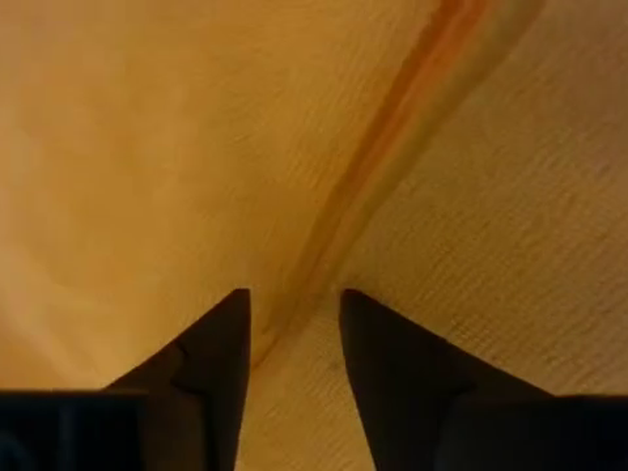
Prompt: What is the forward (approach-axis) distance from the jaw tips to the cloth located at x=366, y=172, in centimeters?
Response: 1.3 centimeters.

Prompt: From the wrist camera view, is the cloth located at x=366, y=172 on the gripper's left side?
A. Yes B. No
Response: B

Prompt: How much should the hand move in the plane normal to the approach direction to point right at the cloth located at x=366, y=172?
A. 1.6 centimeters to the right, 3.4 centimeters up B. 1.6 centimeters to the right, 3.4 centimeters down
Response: A

